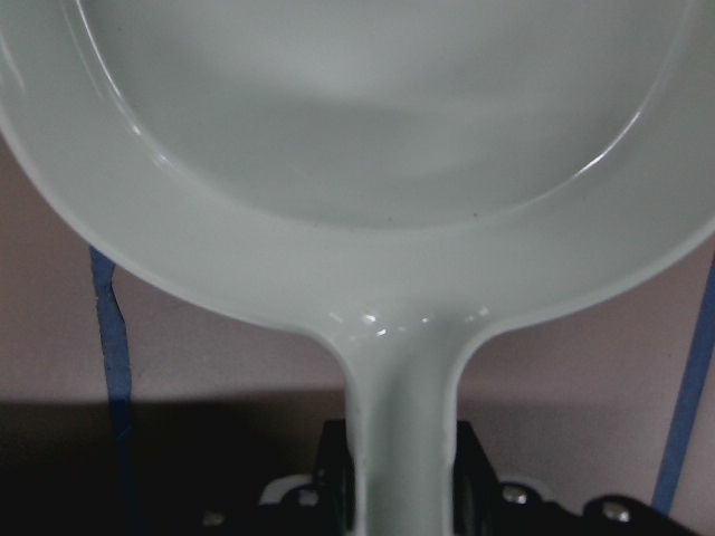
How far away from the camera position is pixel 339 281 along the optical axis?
0.542 ft

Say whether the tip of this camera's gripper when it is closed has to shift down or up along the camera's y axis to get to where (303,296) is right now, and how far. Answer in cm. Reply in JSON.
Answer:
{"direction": "up", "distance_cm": 4.9}

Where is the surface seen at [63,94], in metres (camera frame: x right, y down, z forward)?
(-0.090, -0.053, 0.157)

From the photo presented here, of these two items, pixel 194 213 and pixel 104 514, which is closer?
pixel 194 213

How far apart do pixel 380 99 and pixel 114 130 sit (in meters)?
0.089

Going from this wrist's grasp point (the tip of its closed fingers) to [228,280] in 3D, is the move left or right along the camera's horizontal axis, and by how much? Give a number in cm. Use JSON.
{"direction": "left", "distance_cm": 5.1}

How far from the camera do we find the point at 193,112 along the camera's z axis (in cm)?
17.8

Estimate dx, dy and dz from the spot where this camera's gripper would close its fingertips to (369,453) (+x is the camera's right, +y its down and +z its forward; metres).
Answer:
(-0.009, -0.008, -0.022)

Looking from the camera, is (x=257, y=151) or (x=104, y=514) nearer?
(x=257, y=151)

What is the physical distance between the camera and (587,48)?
0.569 ft

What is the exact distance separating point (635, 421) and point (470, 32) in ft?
0.573

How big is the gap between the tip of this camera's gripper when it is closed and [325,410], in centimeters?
6.4

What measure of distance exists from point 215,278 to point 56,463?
138 millimetres

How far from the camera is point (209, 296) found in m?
0.148

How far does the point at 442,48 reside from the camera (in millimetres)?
172

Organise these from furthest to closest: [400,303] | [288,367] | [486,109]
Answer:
[288,367], [486,109], [400,303]

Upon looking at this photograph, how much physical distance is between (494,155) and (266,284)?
92mm

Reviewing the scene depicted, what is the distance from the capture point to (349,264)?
0.567 feet

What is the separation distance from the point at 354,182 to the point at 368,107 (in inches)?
1.03

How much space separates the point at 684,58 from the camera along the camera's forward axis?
0.169 metres

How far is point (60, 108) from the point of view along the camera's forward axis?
15.4 centimetres

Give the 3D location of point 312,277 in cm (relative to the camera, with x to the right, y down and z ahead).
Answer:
(-1.5, 0.3, 16.5)

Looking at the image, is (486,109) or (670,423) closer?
(486,109)

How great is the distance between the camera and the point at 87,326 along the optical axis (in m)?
0.205

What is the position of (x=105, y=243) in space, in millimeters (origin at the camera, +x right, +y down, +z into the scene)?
(-69, -7, 142)

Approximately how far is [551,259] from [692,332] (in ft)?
0.308

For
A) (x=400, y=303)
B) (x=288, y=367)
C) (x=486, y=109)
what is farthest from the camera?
(x=288, y=367)
